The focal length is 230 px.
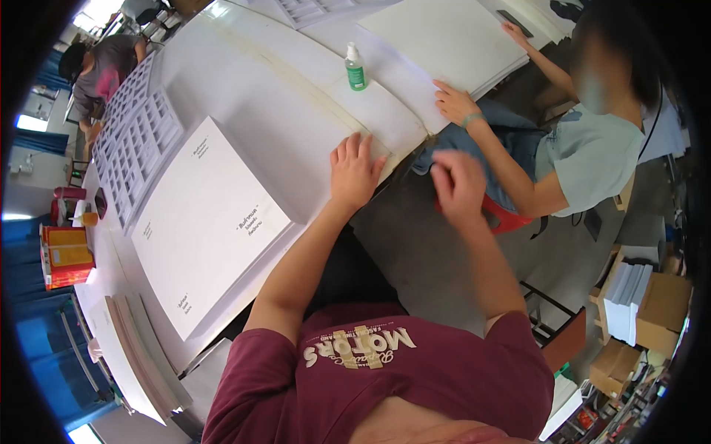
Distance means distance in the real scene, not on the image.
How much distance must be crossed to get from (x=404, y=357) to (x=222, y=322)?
464mm

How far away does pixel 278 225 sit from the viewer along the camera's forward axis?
374mm

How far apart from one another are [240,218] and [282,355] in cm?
26.5

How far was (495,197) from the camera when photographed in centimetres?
63.5

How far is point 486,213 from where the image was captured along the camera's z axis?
3.080 feet

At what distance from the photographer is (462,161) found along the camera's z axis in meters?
0.29

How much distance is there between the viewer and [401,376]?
0.637 ft

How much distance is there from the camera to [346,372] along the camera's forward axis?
206 mm

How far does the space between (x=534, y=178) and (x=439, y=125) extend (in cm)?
30.6

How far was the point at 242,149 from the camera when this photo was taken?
46.5 cm

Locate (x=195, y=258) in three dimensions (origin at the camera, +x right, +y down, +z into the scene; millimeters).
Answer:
(-328, 62, 392)

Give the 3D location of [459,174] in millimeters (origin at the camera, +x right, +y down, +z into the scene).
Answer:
(150, -75, 289)

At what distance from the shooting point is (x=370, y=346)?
25.7 centimetres

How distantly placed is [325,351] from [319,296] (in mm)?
291

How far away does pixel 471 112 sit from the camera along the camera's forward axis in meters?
0.36

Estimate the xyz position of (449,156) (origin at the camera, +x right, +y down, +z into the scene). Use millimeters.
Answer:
(136, -102, 289)
